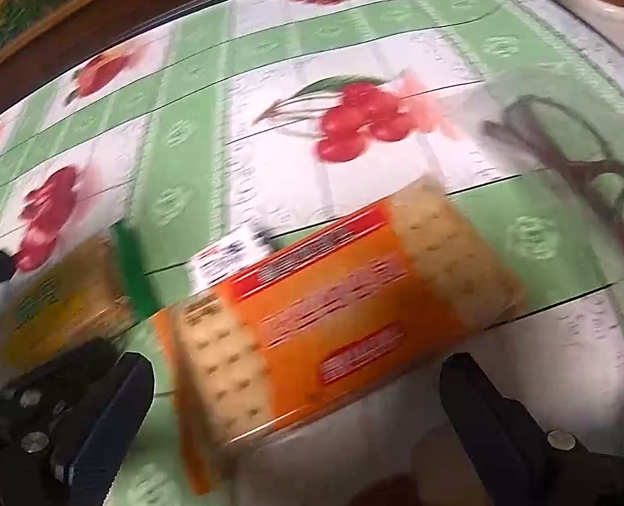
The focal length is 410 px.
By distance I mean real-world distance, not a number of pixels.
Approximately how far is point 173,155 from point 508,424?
0.207m

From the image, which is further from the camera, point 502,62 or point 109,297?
point 502,62

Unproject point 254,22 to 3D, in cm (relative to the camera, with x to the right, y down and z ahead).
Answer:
(-4.5, -18.6, 28.7)

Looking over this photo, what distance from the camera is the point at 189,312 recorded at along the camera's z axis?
0.133 m

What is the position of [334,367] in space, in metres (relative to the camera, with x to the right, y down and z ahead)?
(0.006, 0.032, 0.112)

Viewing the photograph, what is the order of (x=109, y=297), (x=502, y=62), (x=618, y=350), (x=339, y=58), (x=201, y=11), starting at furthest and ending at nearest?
(x=201, y=11)
(x=339, y=58)
(x=502, y=62)
(x=109, y=297)
(x=618, y=350)

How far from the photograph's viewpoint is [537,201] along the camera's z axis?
0.474ft

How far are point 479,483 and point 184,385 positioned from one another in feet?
0.321

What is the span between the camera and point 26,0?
2.468ft

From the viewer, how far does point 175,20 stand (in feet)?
1.108

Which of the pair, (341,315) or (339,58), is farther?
(339,58)

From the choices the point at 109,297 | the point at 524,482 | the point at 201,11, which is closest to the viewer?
the point at 524,482

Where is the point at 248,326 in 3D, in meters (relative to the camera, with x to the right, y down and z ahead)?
(-0.020, 0.023, 0.124)

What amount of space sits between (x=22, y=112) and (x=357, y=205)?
410mm

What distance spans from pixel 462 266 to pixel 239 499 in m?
0.102

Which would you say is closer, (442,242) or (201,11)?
(442,242)

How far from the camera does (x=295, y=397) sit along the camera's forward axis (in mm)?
110

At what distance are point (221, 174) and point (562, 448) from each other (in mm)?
180

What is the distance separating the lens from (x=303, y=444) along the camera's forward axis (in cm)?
11.9

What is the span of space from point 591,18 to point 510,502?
989 millimetres

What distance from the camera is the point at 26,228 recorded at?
224 mm

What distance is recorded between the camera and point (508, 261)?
0.135m

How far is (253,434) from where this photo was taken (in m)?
0.109
